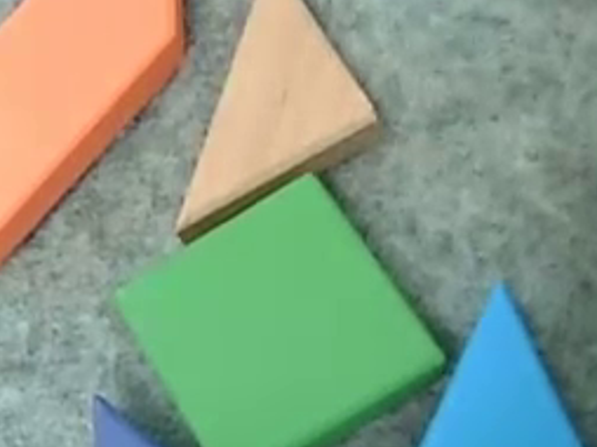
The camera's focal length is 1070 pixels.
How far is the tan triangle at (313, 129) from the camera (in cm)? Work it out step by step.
True size ≈ 2.4 cm
Opposite edges: (221, 97), (365, 147)
Size in the image = √((365 - 221)² + (147 - 97)²) = 152 px
Distance from the camera = focal length × true size / size in the image = 1070 × 2.4 / 152 = 16.9 cm
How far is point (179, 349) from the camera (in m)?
0.149
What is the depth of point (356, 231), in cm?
15.0
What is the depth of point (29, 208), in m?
0.164
